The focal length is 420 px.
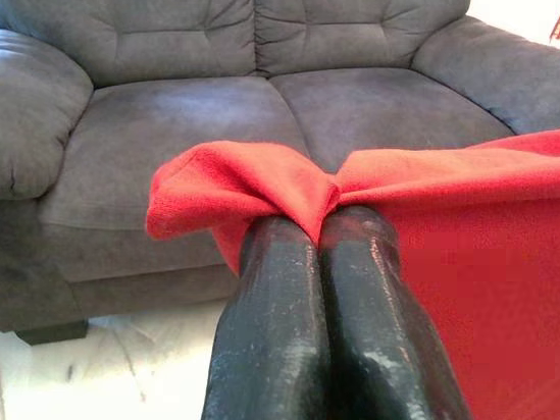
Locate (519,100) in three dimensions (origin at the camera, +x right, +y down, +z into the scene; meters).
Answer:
(0.542, -0.248, 0.926)

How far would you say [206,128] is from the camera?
0.830 m

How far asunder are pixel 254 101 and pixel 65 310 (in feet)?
1.990

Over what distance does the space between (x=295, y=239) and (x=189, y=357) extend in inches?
37.84

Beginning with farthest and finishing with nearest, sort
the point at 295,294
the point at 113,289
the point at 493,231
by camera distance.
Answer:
1. the point at 113,289
2. the point at 493,231
3. the point at 295,294

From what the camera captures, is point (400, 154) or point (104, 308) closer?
point (400, 154)

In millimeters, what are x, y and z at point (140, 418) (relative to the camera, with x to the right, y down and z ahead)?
(-281, 419, 843)

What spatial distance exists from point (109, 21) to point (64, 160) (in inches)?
17.58

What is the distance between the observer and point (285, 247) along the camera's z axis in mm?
71

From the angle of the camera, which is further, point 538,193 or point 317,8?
point 317,8

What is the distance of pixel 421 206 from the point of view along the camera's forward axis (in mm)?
96

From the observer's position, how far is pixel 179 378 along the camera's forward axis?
91.0 centimetres

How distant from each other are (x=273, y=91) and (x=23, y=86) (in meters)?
0.536

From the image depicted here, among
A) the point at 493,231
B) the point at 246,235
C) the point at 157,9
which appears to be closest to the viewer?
the point at 246,235

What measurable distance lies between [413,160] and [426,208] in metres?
0.012

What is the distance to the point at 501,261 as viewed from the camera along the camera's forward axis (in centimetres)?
11.4

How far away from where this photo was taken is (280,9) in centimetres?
110.7

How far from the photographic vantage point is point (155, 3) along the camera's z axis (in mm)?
1015

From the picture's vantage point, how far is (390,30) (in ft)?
3.892

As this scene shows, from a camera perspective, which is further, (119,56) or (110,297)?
(119,56)

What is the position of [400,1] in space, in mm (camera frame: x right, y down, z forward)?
(344, -597, 1164)

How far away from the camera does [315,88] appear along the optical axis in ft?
3.368

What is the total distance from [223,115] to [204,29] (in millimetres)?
346
